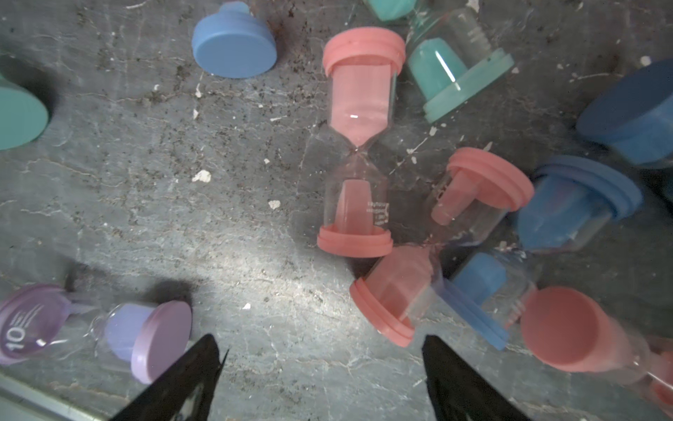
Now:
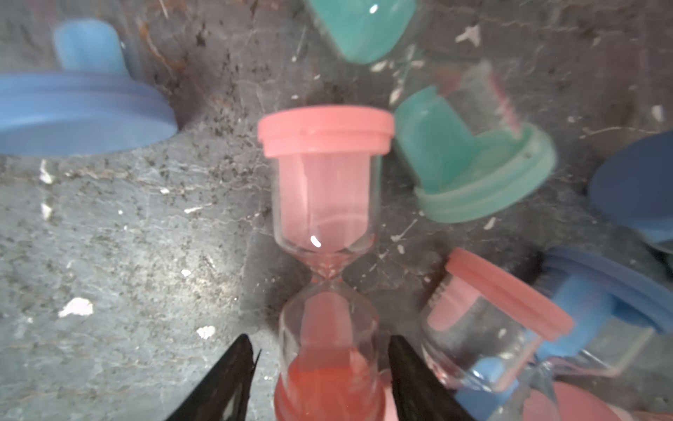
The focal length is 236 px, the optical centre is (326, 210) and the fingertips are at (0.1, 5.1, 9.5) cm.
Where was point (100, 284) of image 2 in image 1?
[216, 162]
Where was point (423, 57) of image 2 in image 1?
[427, 8]
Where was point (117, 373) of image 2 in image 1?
[218, 224]
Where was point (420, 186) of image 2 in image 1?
[426, 102]
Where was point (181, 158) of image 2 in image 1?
[272, 85]
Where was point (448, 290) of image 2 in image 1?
[450, 186]
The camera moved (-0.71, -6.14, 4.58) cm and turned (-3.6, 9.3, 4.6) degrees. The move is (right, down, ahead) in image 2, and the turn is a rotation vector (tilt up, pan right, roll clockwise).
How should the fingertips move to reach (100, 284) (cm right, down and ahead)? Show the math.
Same point in image 1: (216, 162)
Lens distortion: small, but non-square pixels can throw off triangulation
Estimated depth ≈ 9.8 cm
Right of the camera ≈ -9.4 cm
Down from the camera ≈ 2.9 cm
From the fingertips = (right, down, depth) − fingertips = (-9.4, 2.9, 9.8) − (0.1, 5.1, 9.5) = (-9.5, -2.2, 0.3) cm
Would closing now pinch that exact spot? no
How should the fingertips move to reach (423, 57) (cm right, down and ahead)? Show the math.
Same point in image 1: (427, 8)
Lens distortion: small, but non-square pixels can throw off triangulation
Estimated depth ≈ 9.9 cm
Right of the camera ≈ 4.1 cm
Down from the camera ≈ -6.1 cm
From the fingertips = (right, down, depth) − fingertips = (4.1, -6.1, 9.9) − (0.1, 5.1, 9.5) = (4.0, -11.2, 0.4) cm
Would closing now pinch that exact spot? no
